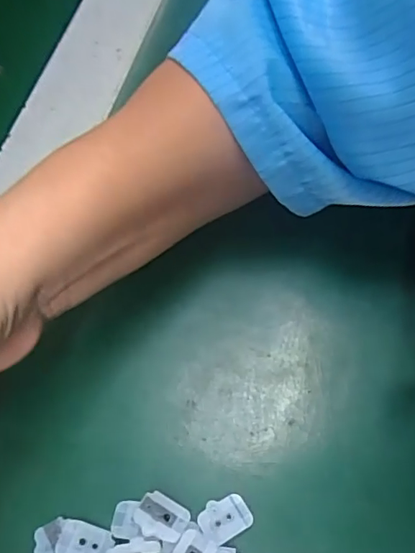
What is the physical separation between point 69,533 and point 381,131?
8.09 inches

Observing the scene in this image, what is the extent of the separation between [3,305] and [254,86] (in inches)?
5.16

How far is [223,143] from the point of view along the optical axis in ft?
0.712

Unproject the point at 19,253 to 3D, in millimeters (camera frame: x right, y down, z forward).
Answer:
(-59, -6, 167)

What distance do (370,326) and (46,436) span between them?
17.7 centimetres

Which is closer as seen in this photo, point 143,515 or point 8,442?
point 143,515

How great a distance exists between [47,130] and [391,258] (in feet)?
0.696

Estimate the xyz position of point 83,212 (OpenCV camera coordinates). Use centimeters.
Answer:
(-4.2, -2.0, 18.3)

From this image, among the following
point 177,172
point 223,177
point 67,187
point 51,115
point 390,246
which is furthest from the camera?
point 51,115

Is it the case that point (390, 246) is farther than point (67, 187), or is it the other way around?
point (390, 246)

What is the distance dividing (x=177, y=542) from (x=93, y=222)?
0.417 feet

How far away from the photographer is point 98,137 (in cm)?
20.2

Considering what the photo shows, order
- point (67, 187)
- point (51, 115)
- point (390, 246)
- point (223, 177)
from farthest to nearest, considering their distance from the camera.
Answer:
point (51, 115) > point (390, 246) > point (223, 177) > point (67, 187)

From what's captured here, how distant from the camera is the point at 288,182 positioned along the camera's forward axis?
0.235 meters

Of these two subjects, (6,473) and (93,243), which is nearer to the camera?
(93,243)

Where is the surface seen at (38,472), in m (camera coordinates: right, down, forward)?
(-0.078, 0.091, 0.224)

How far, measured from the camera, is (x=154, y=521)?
0.191 m

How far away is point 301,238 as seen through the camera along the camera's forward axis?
0.272m

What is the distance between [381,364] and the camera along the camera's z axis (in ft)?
0.866

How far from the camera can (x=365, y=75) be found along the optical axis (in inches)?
8.25

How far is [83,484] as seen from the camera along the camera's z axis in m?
0.229

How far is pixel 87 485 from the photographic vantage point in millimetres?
229

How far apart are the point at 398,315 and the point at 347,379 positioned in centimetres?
4.4
